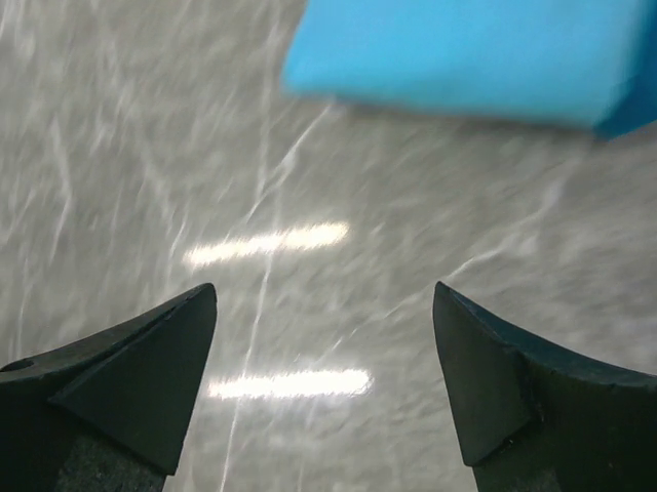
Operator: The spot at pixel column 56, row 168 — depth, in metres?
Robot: About 0.456 metres.
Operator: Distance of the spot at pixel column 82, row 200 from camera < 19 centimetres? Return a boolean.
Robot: false
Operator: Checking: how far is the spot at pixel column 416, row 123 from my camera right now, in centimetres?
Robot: Looks like 35.3 centimetres.
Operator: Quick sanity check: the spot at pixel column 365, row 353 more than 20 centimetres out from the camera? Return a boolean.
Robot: true
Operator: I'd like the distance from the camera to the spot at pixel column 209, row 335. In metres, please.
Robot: About 0.141 metres.
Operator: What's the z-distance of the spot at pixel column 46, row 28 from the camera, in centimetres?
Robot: 46.3 centimetres from the camera.
